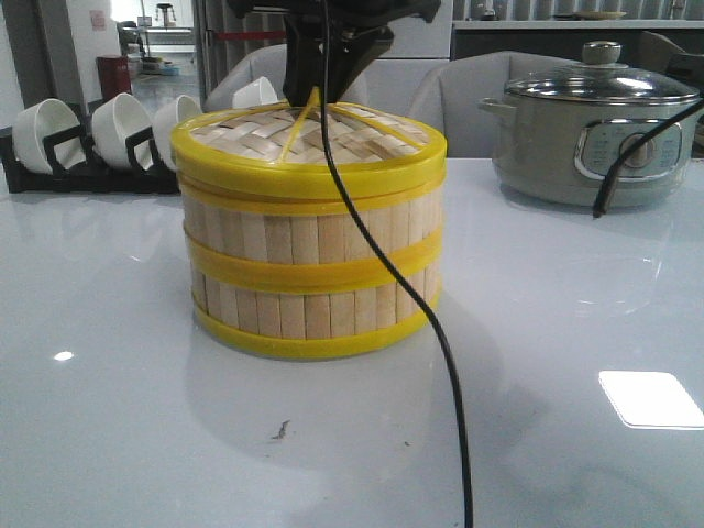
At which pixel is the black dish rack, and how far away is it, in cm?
(166, 182), 75.9 cm
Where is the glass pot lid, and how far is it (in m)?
(602, 76), 0.697 m
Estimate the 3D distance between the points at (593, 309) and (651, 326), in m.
0.046
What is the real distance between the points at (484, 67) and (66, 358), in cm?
97.5
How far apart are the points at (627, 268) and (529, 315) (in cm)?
15.4
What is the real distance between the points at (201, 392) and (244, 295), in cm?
7.3
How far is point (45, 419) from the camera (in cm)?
34.7
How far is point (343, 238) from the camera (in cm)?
36.8
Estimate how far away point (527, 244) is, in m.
0.601
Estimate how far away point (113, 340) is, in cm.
43.3
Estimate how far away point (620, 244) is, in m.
0.605
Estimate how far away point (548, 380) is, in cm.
38.3
